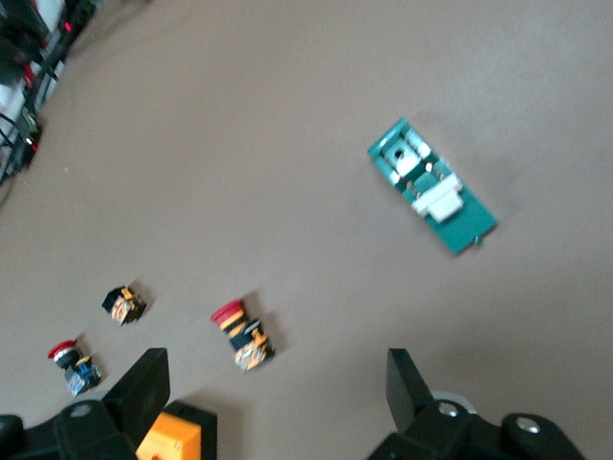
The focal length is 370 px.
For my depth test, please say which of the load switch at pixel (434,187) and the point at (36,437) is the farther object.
the load switch at pixel (434,187)
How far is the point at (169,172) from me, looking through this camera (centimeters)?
46.8 centimeters
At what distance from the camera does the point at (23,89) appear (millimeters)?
560 millimeters
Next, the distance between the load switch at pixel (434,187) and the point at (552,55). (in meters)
0.139 meters
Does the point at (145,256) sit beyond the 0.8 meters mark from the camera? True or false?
false
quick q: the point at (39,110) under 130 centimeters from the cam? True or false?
true
